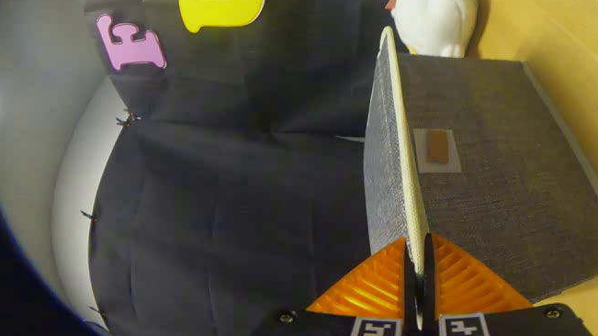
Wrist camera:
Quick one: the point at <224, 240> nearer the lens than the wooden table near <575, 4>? No
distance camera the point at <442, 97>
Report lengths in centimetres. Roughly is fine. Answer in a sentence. The camera is separated from the point at <442, 97> by 21 centimetres.
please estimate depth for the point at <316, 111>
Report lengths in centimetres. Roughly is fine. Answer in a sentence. The point at <316, 111> lies at roughly 113 centimetres from the camera.
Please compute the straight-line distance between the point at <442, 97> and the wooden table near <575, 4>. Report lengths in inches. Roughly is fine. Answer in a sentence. Measured in 3D, the distance from the point at <442, 97> to the wooden table near <575, 4> is 7 inches.
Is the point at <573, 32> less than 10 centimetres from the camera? No
